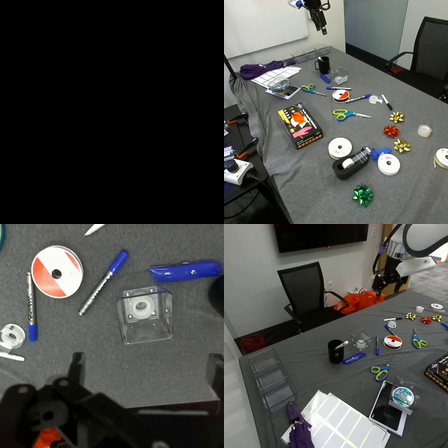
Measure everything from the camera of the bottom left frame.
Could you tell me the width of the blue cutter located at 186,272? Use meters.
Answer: about 0.036m
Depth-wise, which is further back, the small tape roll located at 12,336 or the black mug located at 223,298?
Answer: the small tape roll
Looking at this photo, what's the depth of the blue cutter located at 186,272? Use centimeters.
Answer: about 46.2cm
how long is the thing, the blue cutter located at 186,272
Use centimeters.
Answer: about 13.4cm
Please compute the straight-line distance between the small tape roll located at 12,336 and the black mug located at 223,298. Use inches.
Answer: about 18.9in
